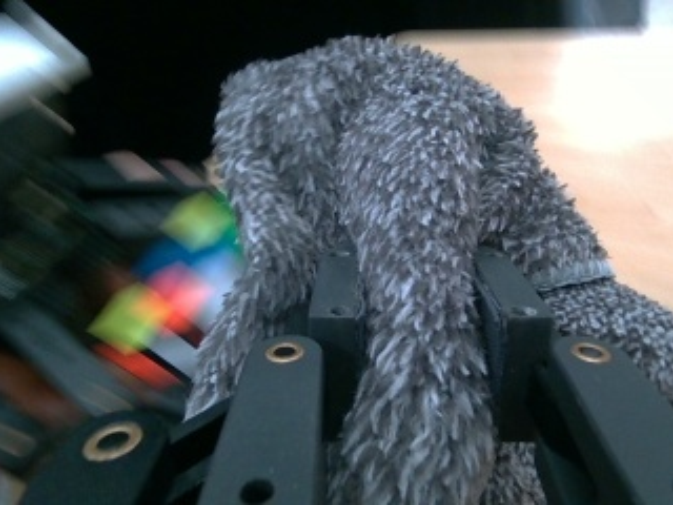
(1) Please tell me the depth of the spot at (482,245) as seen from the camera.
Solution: 96 mm.
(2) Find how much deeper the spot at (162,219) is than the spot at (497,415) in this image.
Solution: 96 mm.
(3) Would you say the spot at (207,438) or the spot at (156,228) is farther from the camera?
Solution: The spot at (156,228).
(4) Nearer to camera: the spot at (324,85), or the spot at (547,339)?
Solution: The spot at (547,339).
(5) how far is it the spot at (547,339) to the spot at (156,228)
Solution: 138 mm.
